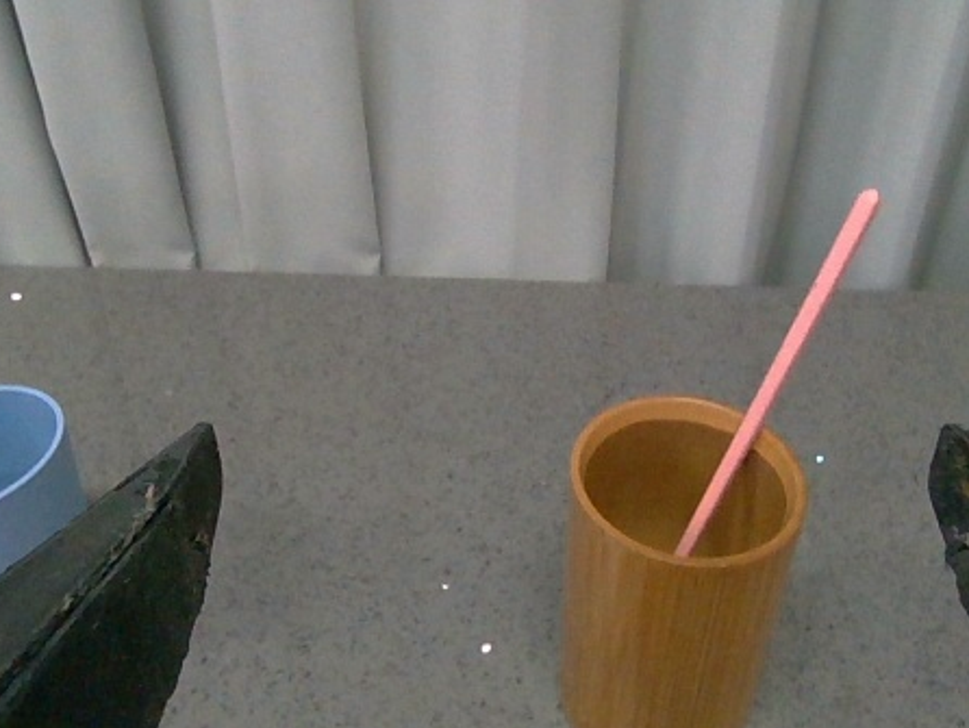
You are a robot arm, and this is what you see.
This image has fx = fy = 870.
How far ahead of the fingertips, in the direction they point, is the orange-brown wooden holder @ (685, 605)?
A) 34 millimeters
B) 62 millimeters
C) 112 millimeters
D) 205 millimeters
C
Compute the lateral displacement of the orange-brown wooden holder from the center of the fingertips.
A) right by 57 millimeters
B) left by 57 millimeters
A
If I want the jaws centered on the orange-brown wooden holder vertically in the wrist view, how far up or down do I go?
A) up by 174 millimeters
B) down by 174 millimeters
B
